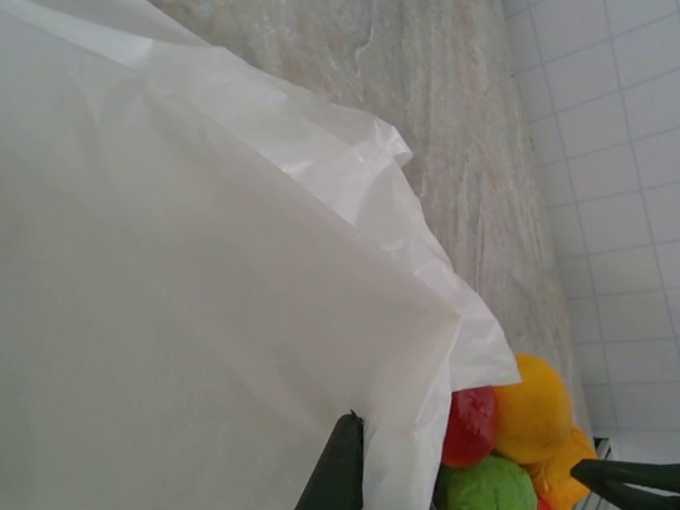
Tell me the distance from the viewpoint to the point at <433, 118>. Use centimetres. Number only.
46.3

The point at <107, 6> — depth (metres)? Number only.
0.227

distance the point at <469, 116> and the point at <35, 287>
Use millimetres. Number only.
456

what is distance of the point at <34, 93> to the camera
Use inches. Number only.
7.8

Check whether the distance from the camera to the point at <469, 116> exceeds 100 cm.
no

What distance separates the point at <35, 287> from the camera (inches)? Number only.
7.3

